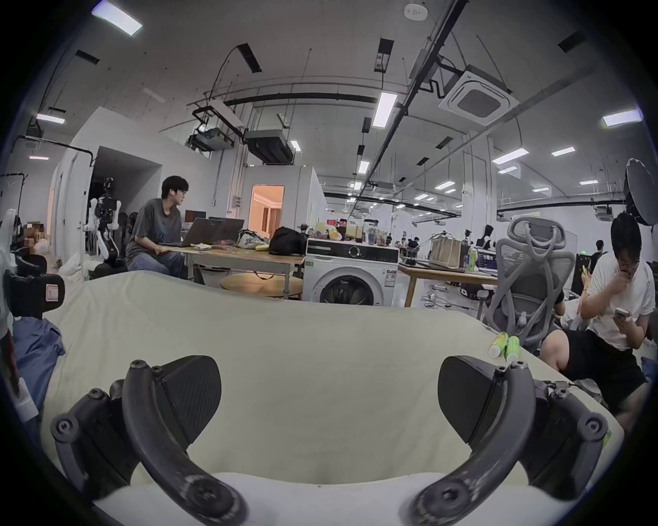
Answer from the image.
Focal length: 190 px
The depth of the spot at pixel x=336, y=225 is 157 cm.
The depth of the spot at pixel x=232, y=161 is 509 cm.
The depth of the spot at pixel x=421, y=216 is 758 cm.
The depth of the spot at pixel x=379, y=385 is 35 cm.
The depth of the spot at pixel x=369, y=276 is 119 cm.
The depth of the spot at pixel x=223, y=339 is 45 cm.
